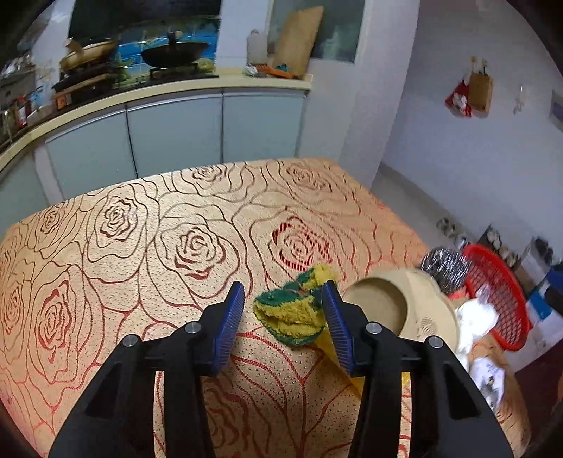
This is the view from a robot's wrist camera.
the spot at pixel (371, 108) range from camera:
70.3 cm
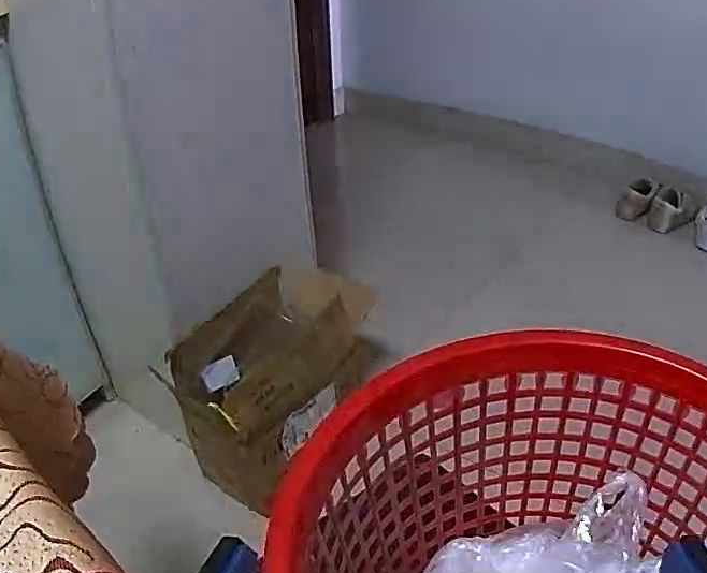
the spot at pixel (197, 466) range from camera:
110.0 cm
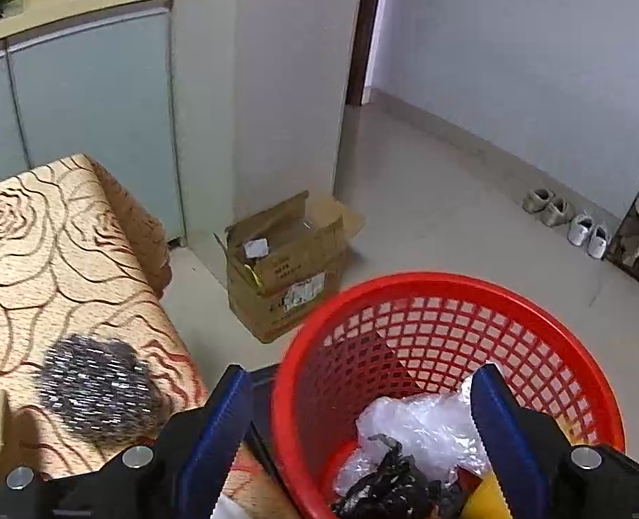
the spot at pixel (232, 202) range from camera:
95.6 cm
